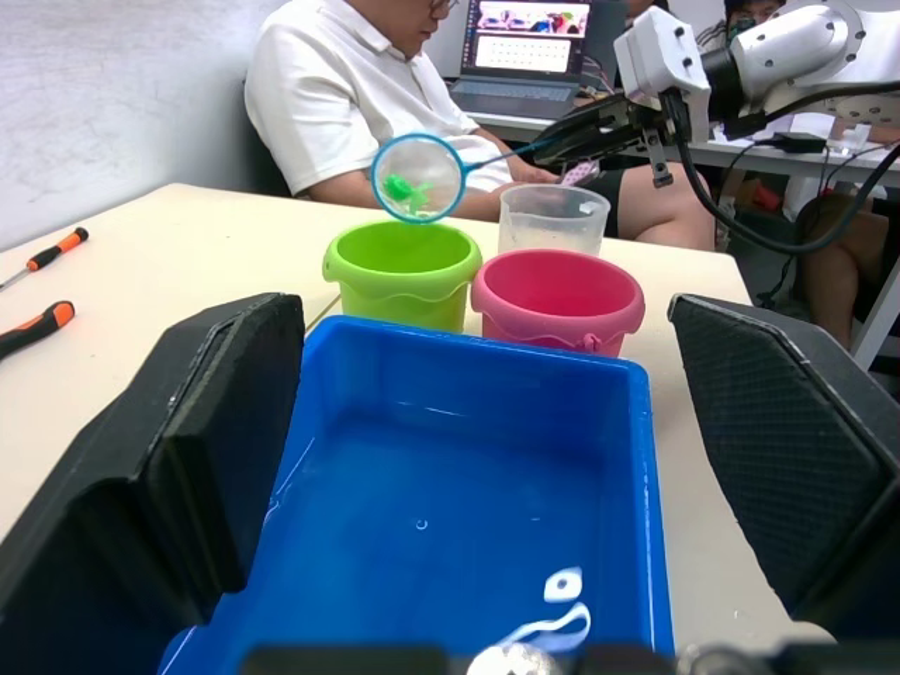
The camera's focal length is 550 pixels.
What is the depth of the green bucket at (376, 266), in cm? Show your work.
Actual span ≈ 10.2 cm
Endpoints: (325, 258), (470, 282)
Span in pixels = √((470 − 325)² + (282 − 258)²) = 147 px
Depth = focal length × actual span ÷ span in pixels = 550 × 10.2 ÷ 147 = 38.2 cm
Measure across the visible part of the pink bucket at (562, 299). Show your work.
Actual span ≈ 10.9 cm
Endpoints: (472, 286), (643, 312)
Span in pixels = √((643 − 472)² + (312 − 286)²) = 173 px
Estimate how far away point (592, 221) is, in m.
0.379
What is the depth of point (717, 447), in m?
0.084
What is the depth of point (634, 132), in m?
0.362
